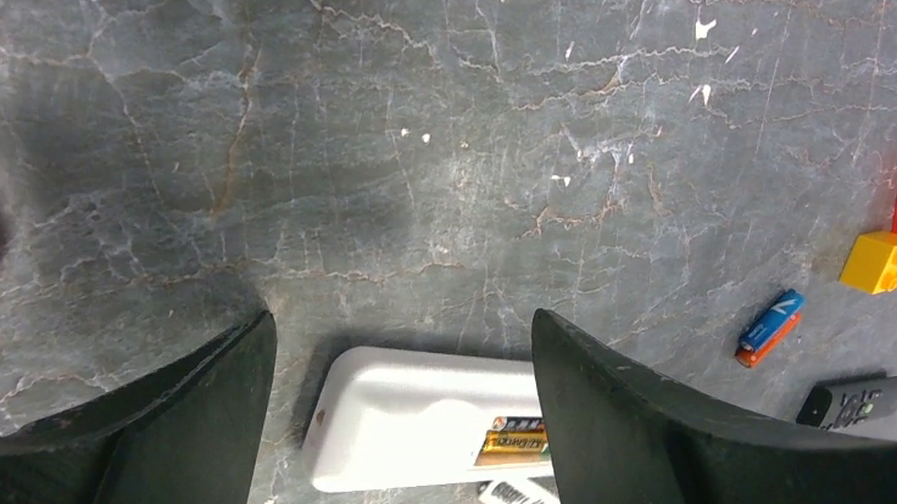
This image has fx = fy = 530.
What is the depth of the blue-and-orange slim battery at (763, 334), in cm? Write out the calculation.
Actual size ≈ 5.0 cm
Opposite edges: (738, 360), (802, 296)
Size in pixels = √((802 − 738)² + (360 − 296)²) = 91 px
Depth = focal length × actual size ÷ size in pixels = 530 × 5.0 ÷ 91 = 29.1 cm
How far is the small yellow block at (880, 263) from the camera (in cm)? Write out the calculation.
Actual size ≈ 3.8 cm
Opposite edges: (871, 292), (890, 233)
Size in pixels = √((890 − 871)² + (292 − 233)²) = 62 px
Depth = focal length × actual size ÷ size in pixels = 530 × 3.8 ÷ 62 = 32.5 cm
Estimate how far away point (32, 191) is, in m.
0.113
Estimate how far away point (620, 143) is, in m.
0.191
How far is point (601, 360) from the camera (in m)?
0.103
